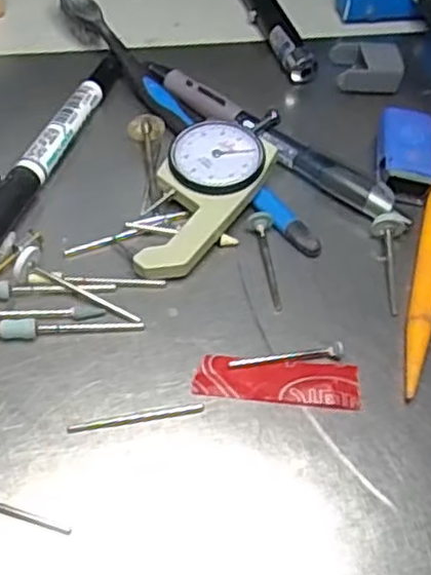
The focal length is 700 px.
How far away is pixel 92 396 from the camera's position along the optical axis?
22.7cm

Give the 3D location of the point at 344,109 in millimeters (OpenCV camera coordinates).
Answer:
(61, -85, 341)

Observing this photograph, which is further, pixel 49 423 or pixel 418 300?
pixel 418 300

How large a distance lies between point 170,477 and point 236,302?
0.071 m

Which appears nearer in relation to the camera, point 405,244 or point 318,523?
point 318,523

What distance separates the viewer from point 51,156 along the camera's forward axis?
27.8 centimetres

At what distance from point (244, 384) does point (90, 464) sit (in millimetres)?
57

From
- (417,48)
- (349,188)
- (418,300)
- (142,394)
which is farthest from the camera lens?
(417,48)

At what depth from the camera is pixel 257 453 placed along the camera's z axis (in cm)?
22.0

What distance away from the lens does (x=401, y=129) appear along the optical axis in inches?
11.85

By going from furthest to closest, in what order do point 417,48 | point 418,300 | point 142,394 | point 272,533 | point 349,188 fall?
point 417,48 > point 349,188 > point 418,300 > point 142,394 > point 272,533

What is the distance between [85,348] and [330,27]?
0.241 meters

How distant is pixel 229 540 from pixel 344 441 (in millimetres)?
49

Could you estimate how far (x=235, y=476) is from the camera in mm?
216

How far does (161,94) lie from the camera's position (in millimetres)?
311

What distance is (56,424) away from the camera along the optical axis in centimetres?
21.9

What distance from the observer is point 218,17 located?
0.362 metres

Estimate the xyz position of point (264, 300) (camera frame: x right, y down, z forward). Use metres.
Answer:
(0.018, 0.005, 0.258)

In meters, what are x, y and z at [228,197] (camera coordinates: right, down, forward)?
(0.005, -0.034, 0.269)

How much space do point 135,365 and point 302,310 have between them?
2.55 inches

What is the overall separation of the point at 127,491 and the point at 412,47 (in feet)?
0.967

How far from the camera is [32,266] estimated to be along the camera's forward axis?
9.76 inches

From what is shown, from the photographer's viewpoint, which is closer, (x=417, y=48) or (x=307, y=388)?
(x=307, y=388)
